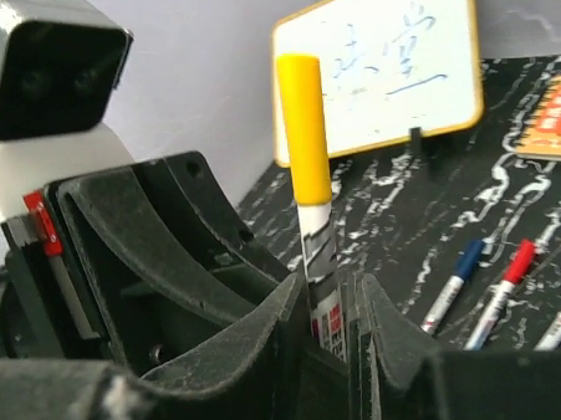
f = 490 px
If a cover slid in from the right edge of the image, would the yellow-capped pen at pixel [297, 70] be hidden after or before the blue-capped pen at pixel [467, 265]?

After.

To carry something from the yellow-capped pen at pixel [297, 70] over to the blue-capped pen at pixel [467, 265], which direction in the camera image does the arm travel, right or left?

Right.

If the yellow-capped pen at pixel [297, 70] were picked up and set down right beside the red-capped pen at pixel [521, 260], would it have moved mostly away from the camera or toward the camera?

Away from the camera.

Suppose the yellow-capped pen at pixel [297, 70] and the blue-capped pen at pixel [467, 265] traded spots. Would the yellow-capped pen at pixel [297, 70] then be farther from the camera than the blue-capped pen at pixel [467, 265]?

Yes.

Using screen coordinates where y increases downward, is the dy needed to move a cursor from the yellow-capped pen at pixel [297, 70] to the blue-capped pen at pixel [467, 265] negative or positive?

Positive.

